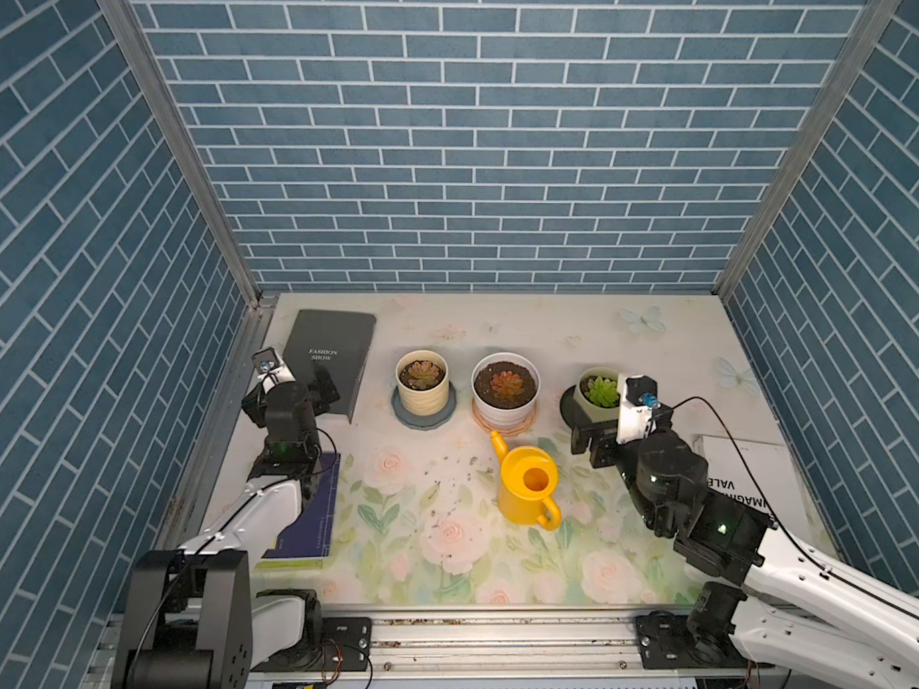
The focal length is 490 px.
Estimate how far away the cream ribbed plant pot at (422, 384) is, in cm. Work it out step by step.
Real size ≈ 9.8 cm
Edges: (398, 384), (447, 384)
Size in pixels = 447 − 398 = 49 px
Depth = focal length × real size ÷ size in pixels = 490 × 9.8 ÷ 49 = 98.0 cm
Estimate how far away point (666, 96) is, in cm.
90.0
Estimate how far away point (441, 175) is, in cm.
102.1
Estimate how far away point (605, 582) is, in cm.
81.5
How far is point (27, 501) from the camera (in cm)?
62.8
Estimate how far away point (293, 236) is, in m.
1.133
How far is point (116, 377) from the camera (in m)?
0.786
